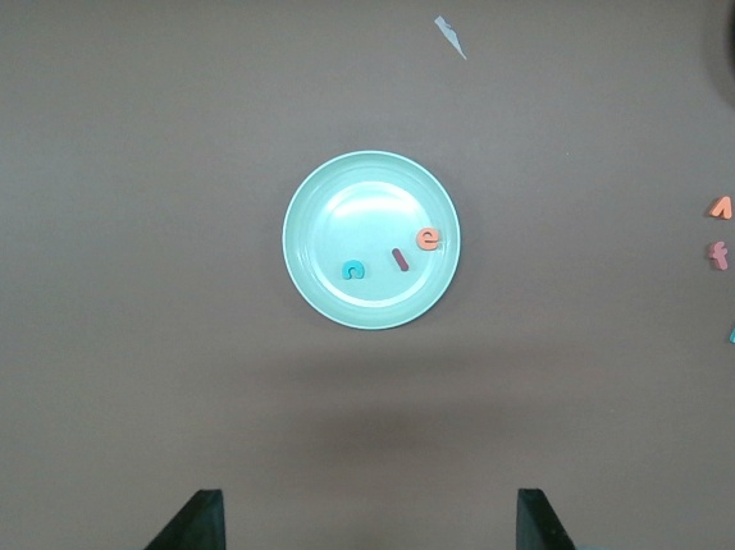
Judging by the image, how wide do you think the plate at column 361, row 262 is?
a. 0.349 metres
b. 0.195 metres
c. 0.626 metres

b

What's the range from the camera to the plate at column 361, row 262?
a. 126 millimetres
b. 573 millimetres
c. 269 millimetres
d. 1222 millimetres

b

